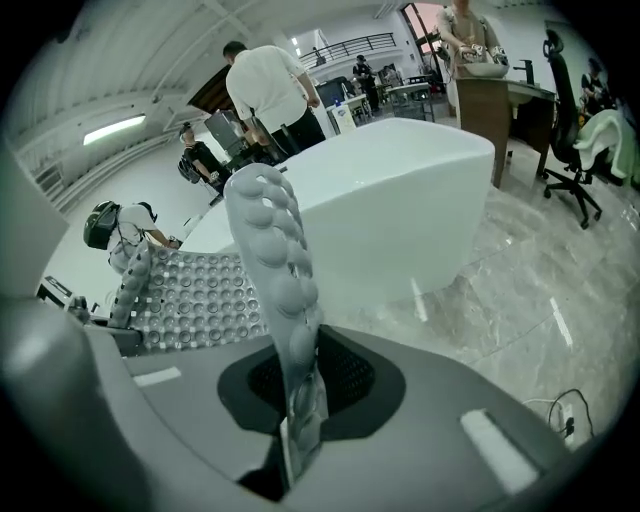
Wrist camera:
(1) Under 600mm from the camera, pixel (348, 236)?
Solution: Yep
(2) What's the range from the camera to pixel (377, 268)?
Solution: About 479mm
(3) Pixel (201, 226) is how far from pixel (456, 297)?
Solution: About 1556mm
